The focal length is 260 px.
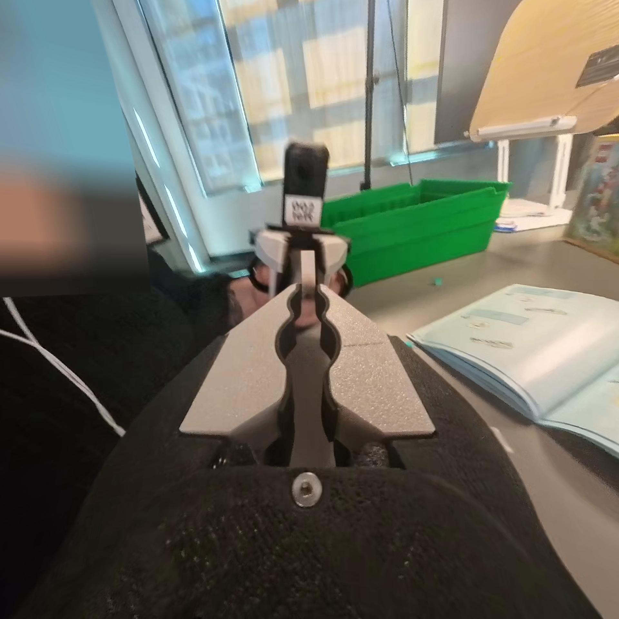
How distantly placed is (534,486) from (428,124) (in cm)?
305.1

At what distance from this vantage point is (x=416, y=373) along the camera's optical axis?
3.16 inches

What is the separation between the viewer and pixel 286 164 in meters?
0.259

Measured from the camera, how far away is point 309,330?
0.326 meters

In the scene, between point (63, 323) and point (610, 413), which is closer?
point (610, 413)

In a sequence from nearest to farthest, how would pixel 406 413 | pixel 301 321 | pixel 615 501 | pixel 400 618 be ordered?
1. pixel 400 618
2. pixel 406 413
3. pixel 615 501
4. pixel 301 321

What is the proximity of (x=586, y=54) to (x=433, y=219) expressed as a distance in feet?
1.145

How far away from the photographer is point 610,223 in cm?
34.1

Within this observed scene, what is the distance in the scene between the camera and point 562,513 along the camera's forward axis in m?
0.141

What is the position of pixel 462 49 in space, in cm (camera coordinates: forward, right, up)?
(110.5, 65.1, 110.8)

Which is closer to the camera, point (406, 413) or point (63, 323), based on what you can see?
point (406, 413)

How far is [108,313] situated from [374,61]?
9.935ft

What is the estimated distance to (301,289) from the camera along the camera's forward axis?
134 mm

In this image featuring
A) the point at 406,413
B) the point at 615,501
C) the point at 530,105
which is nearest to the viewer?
the point at 406,413

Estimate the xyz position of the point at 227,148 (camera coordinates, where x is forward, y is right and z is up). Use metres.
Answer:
(2.751, -0.866, 1.703)

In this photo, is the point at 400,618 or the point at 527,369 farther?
the point at 527,369

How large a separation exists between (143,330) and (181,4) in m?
3.423

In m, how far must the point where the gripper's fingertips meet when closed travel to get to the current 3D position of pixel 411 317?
0.205

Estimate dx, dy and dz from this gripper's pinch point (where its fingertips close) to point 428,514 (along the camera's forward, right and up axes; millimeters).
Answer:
(-107, 22, -50)

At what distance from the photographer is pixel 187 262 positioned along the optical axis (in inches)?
126.30

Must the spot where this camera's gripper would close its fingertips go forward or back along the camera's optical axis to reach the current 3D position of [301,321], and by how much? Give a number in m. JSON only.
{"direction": "forward", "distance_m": 0.155}

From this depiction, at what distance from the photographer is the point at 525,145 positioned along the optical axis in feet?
7.389

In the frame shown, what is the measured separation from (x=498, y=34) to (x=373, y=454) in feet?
5.638

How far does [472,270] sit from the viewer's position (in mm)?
385

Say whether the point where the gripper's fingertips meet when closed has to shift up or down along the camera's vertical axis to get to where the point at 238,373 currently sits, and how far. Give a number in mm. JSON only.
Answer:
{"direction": "down", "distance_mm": 33}

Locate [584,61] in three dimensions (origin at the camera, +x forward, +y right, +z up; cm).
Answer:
(39.3, 41.5, 37.5)

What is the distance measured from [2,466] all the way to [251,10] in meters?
3.302
